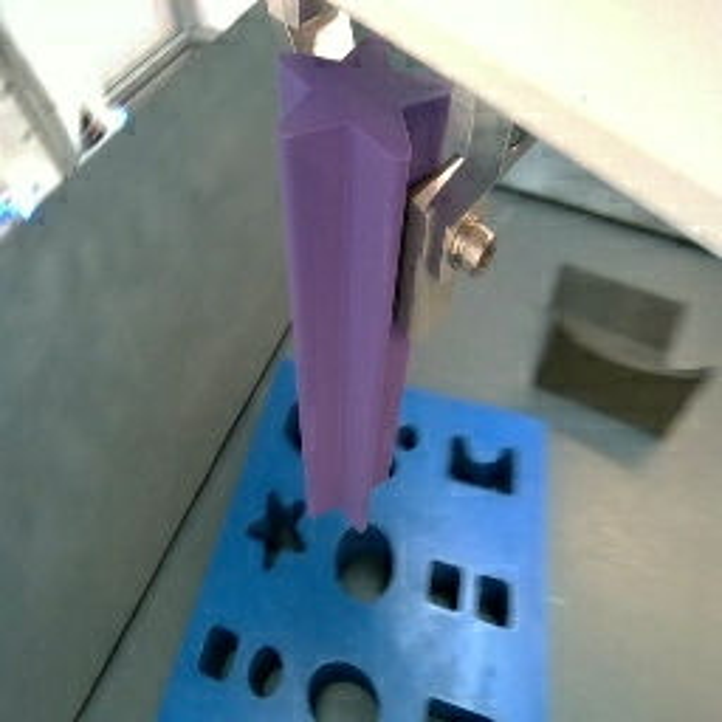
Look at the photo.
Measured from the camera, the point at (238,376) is 43.0 centimeters away.
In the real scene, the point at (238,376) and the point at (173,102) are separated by 20.6 centimeters, point to point.
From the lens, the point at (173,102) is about 41.9 centimeters away.
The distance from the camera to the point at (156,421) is 37.2 centimeters.
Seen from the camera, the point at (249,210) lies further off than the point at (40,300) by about 13.5 centimeters.
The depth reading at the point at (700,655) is 31.6 centimeters.
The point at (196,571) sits 36.1 centimeters from the camera.
